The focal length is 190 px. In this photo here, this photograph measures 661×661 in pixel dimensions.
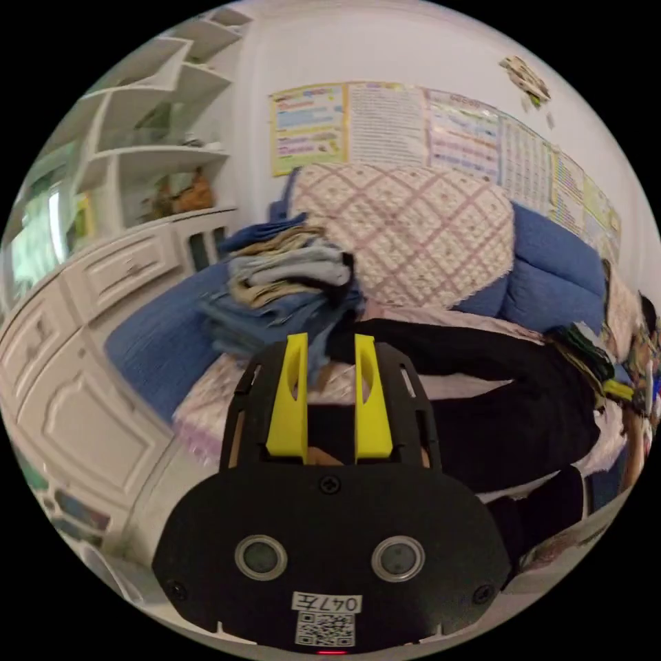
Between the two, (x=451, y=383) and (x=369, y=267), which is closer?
(x=451, y=383)

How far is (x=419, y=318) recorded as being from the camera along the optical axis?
3.039ft

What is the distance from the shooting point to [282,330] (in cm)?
52.7

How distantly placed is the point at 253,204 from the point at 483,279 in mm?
1709

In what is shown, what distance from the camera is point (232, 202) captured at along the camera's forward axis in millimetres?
1201

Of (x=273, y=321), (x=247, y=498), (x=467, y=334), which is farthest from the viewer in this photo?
(x=467, y=334)

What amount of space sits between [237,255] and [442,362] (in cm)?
86.2

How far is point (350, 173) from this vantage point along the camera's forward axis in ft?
2.689

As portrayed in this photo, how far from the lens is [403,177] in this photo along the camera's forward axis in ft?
2.536

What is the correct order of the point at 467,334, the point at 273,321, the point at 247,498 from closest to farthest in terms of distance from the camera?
the point at 247,498 → the point at 273,321 → the point at 467,334

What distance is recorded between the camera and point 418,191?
77.5 cm

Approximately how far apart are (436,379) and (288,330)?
56.2 cm

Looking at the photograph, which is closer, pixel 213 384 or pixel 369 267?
pixel 213 384

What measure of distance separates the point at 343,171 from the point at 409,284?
0.717 m

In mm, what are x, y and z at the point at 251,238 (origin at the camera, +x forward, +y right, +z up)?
(589, -287, 343)

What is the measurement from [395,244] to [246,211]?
4.037ft

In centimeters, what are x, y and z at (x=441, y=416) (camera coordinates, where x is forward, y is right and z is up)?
(53.1, 34.0, -24.8)

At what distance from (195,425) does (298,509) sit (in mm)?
732

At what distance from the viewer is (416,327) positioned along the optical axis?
872 mm

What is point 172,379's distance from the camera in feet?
1.716

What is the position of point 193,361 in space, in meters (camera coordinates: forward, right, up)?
(0.619, -0.534, -0.091)

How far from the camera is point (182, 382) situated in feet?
1.877

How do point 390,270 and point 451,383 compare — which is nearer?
point 451,383
